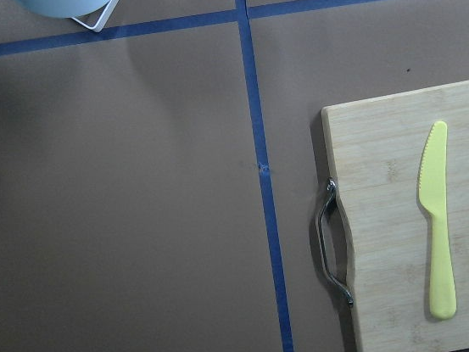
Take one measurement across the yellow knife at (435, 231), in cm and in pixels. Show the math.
True size ≈ 16.8 cm
Opposite edges: (430, 129), (441, 319)
Size in pixels = √((441 - 430)² + (319 - 129)²) = 190 px
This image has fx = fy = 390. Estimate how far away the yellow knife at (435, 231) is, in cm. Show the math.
Distance from the camera = focal length × true size / size in pixels = 390 × 16.8 / 190 = 34.5 cm
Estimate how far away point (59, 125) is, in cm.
33.9
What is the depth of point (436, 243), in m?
0.342
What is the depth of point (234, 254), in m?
0.355
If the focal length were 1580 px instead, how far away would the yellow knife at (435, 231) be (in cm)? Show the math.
Distance from the camera = focal length × true size / size in pixels = 1580 × 16.8 / 190 = 139.7 cm
